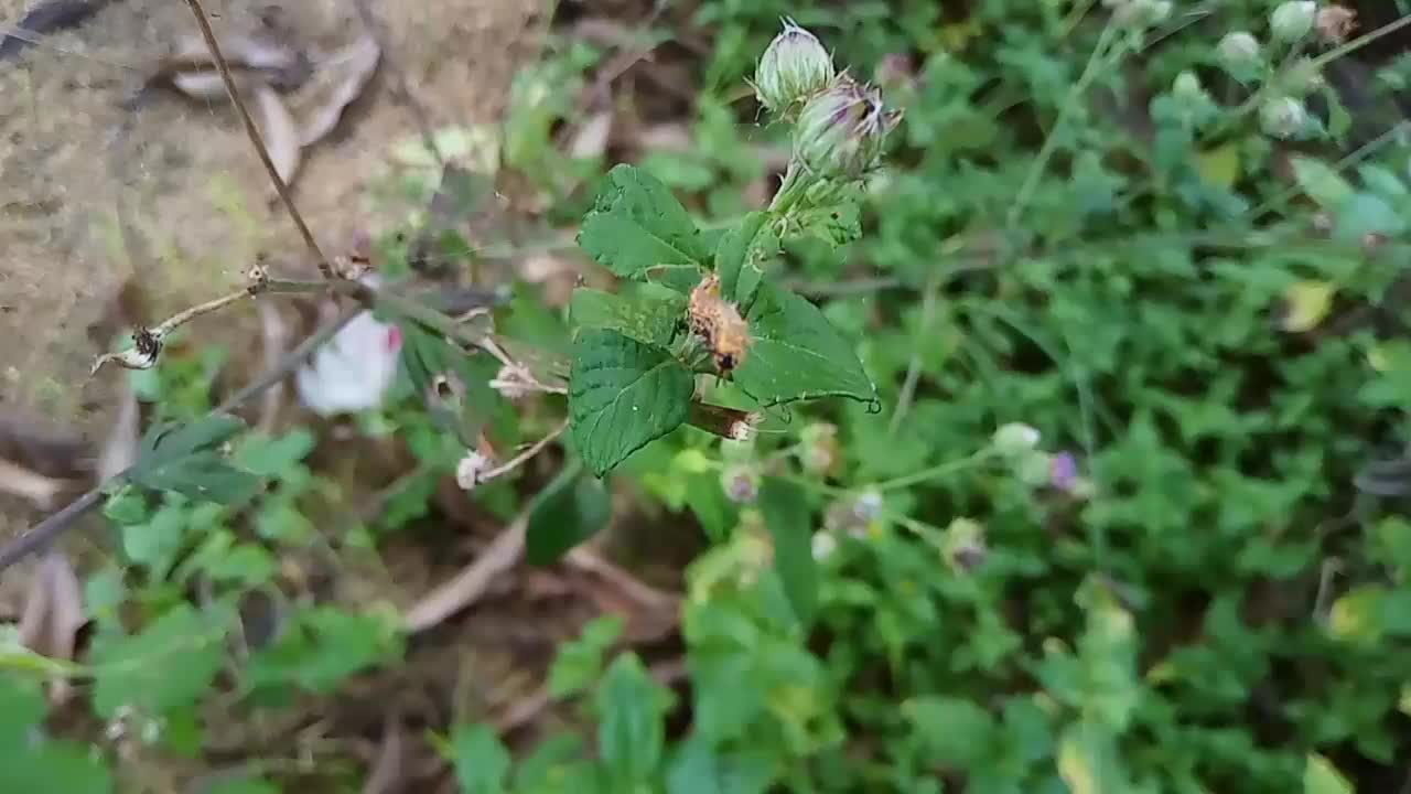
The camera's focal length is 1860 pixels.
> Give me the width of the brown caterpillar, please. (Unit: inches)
0.3 inches
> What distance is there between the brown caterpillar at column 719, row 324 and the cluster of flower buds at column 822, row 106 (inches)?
1.5 inches
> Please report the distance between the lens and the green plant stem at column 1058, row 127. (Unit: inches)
19.7 inches
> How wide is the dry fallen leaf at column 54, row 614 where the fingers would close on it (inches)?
0.7 inches
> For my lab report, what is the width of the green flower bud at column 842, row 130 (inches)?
0.6 inches
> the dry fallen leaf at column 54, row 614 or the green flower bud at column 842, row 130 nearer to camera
the green flower bud
